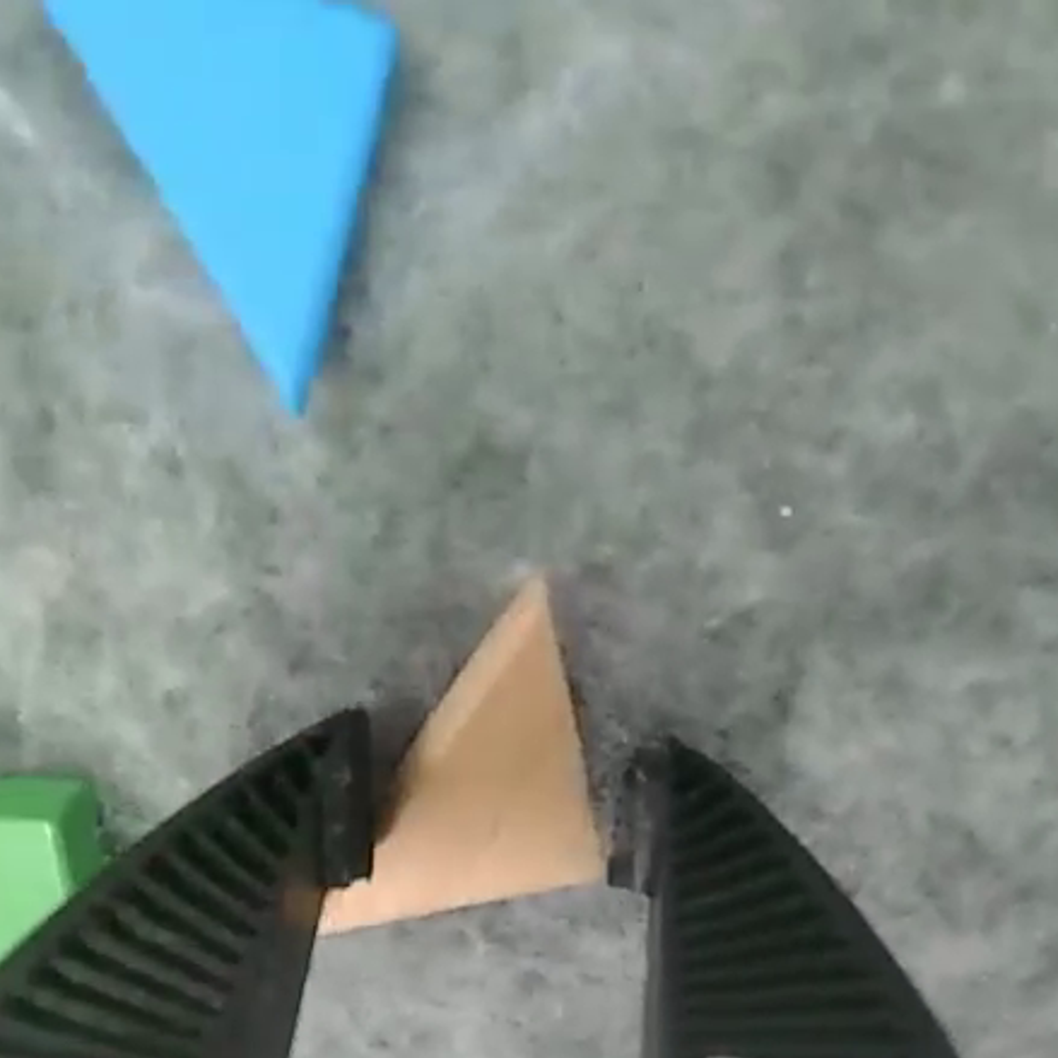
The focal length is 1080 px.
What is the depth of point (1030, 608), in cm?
11.2
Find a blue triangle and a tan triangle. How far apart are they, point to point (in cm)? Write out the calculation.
Blue triangle: pixel (244, 102), depth ≈ 9.2 cm
Tan triangle: pixel (495, 825), depth ≈ 11.7 cm
Difference in the image plane ≈ 7.0 cm
Depth difference = 11.7 - 9.2 = 2.5 cm
Distance = √(difference in the image plane² + depth difference²) = √(7.0² + 2.5²) = 7.4 cm
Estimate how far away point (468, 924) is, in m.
0.127
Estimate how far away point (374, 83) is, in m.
0.092
